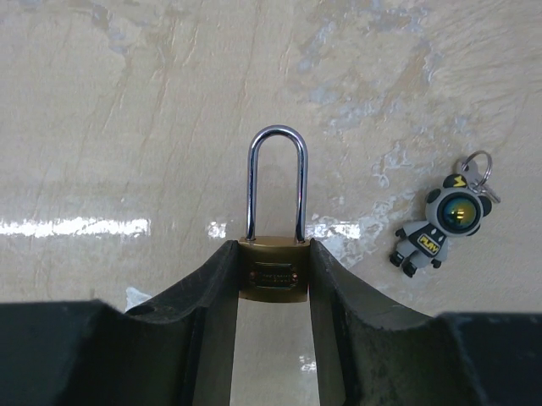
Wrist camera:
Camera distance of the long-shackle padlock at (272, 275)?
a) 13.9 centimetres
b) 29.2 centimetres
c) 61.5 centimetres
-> a) 13.9 centimetres
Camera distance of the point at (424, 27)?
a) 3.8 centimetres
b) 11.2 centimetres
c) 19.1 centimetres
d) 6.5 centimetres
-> c) 19.1 centimetres
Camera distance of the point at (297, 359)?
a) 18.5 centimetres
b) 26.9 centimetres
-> a) 18.5 centimetres
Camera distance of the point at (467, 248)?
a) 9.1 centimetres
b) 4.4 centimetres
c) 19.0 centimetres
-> c) 19.0 centimetres
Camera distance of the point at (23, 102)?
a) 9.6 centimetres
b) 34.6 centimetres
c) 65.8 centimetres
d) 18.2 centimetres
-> d) 18.2 centimetres
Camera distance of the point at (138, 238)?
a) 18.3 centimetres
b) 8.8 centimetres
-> a) 18.3 centimetres
